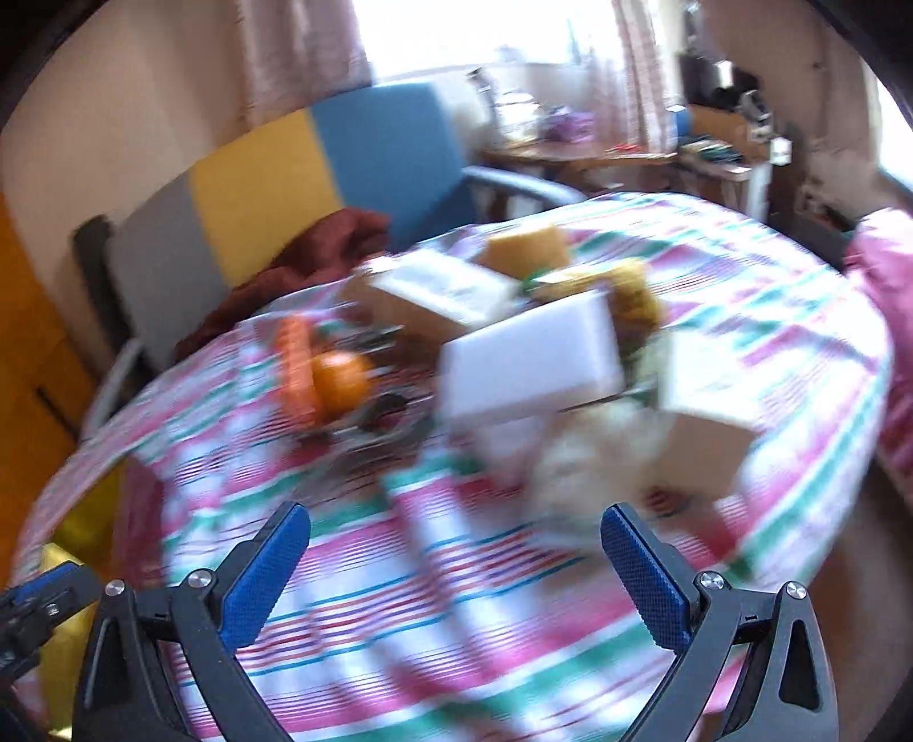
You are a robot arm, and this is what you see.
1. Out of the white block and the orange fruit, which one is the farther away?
orange fruit
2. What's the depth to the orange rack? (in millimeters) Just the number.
237
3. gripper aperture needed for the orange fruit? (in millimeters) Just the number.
43
